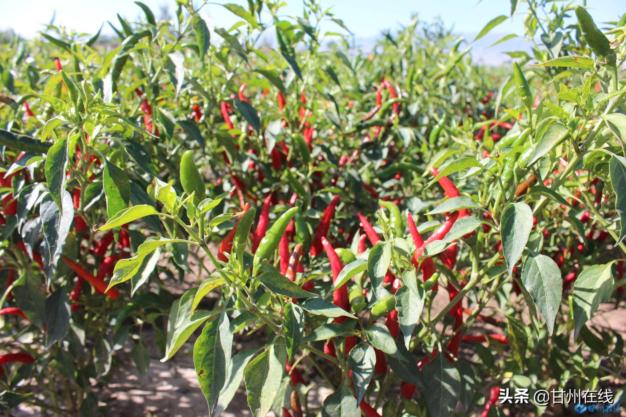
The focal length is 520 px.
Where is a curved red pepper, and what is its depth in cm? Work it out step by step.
Position in the image: (323, 227)
Opposite edges: (312, 256), (336, 196)
Size in pixels = sqrt((336 - 312)^2 + (256 - 196)^2) = 65 px
True size: about 8.1 cm
Distance from the camera = focal length * true size / size in pixels = 520 * 8.1 / 65 = 64.8 cm
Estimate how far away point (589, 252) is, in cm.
70.6
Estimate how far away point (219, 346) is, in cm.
41.1
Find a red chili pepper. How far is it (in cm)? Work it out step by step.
Position in the image: (342, 290)
Opposite edges: (325, 237), (344, 319)
Size in pixels = sqrt((344 - 325)^2 + (319 - 237)^2) = 84 px
True size: about 8.2 cm
Distance from the camera = focal length * true size / size in pixels = 520 * 8.2 / 84 = 50.8 cm
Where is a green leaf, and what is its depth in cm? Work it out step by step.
Position in the image: (138, 259)
Opposite edges: (106, 288), (181, 239)
Size in pixels = sqrt((181 - 106)^2 + (288 - 239)^2) = 90 px
True size: about 6.7 cm
Distance from the camera = focal length * true size / size in pixels = 520 * 6.7 / 90 = 38.7 cm
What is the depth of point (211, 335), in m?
0.414
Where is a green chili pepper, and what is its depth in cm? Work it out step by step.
Position in the image: (272, 239)
Opposite edges: (252, 275), (293, 207)
Size in pixels = sqrt((293 - 252)^2 + (275 - 207)^2) = 79 px
True size: about 6.7 cm
Distance from the camera = focal length * true size / size in pixels = 520 * 6.7 / 79 = 44.1 cm
